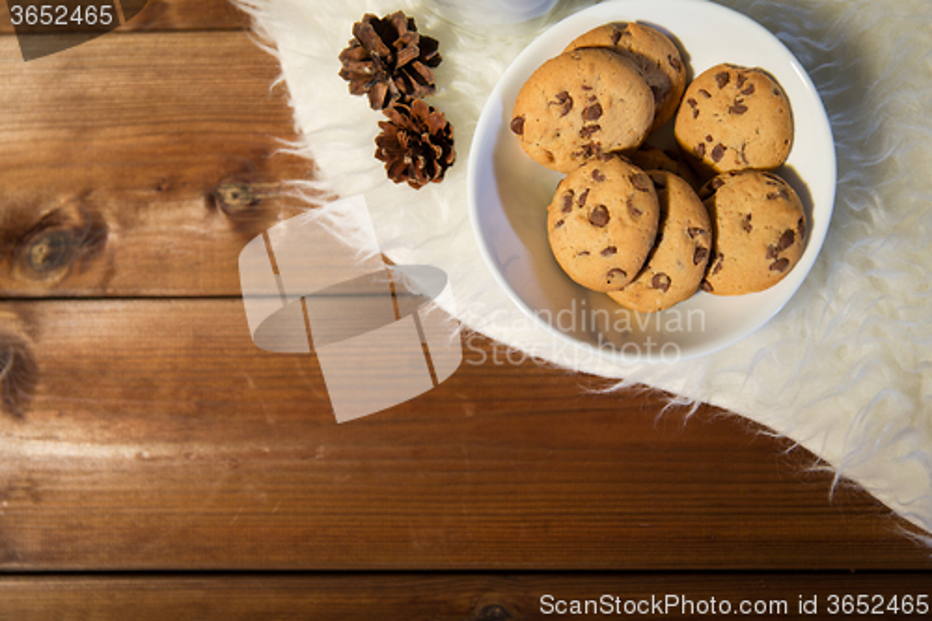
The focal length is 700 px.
the cookie @ (582, 109) est. width	61 millimeters
the pine cone @ (388, 60) physical width	46 millimeters
the pine cone @ (388, 60) camera depth	357 millimeters
the pine cone @ (388, 60) distance from the cookie @ (582, 109)	113 millimeters
